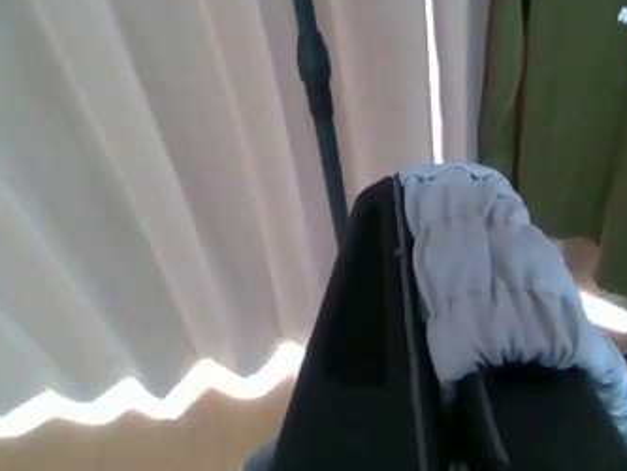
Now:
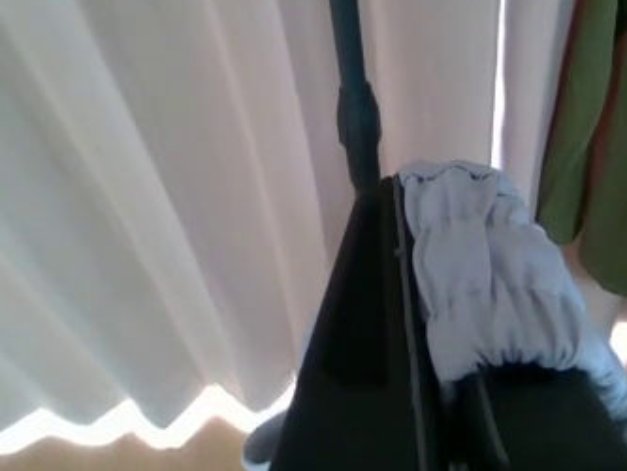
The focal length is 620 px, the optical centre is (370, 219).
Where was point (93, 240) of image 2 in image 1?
[101, 208]
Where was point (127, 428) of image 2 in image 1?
[127, 406]
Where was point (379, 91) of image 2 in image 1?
[338, 68]
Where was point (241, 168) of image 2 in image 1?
[227, 138]
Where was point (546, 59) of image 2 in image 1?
[467, 31]
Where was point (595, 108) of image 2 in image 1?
[512, 73]
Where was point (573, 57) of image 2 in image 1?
[490, 32]
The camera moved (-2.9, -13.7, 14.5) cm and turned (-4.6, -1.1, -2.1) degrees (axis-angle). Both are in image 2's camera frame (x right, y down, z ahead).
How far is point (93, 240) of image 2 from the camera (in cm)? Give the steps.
Match in image 1: (101, 208)
Lens distortion: small
With the camera's turn undone = (101, 208) rotated by (4.6, 1.1, 2.1) degrees = (115, 149)
Parallax in y = 149 - 240 = -91 px
Pixels from centre = 149 - 219 = -70 px
Depth = (focal length * move down - pixels from centre * move ahead) / parallax = (620 * (-13.7) - (-70) * 14.5) / (-91) = (-8494 - (-1015)) / (-91) = -7479 / (-91) = 82.2 cm
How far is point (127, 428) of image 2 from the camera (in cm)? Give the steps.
Match in image 1: (127, 406)
Lens distortion: small
With the camera's turn undone = (127, 406) rotated by (4.6, 1.1, 2.1) degrees = (140, 343)
Parallax in y = 343 - 428 = -85 px
Pixels from centre = 343 - 219 = 124 px
Depth = (focal length * move down - pixels from centre * move ahead) / parallax = (620 * (-13.7) - 124 * 14.5) / (-85) = (-8494 - 1798) / (-85) = -10292 / (-85) = 121.1 cm
